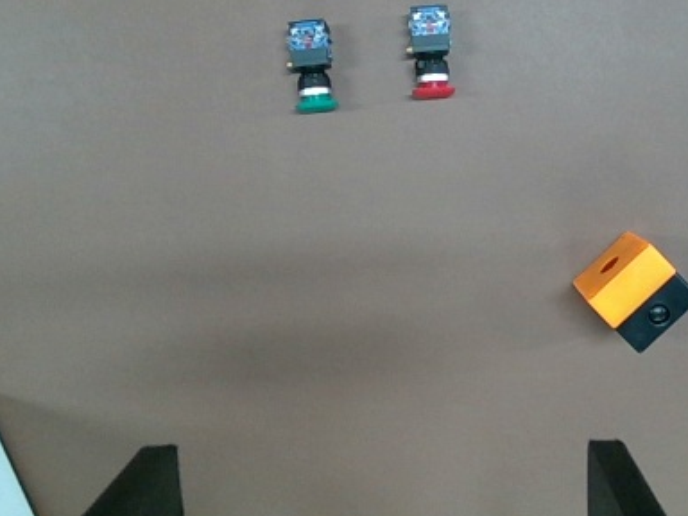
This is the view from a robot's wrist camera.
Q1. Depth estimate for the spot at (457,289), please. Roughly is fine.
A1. The depth is 26 inches.

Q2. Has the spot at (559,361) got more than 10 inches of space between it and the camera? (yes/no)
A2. Yes.

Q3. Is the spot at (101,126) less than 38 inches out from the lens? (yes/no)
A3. Yes.

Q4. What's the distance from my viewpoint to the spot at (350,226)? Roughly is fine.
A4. 26 inches.

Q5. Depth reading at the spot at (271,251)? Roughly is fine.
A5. Roughly 27 inches.

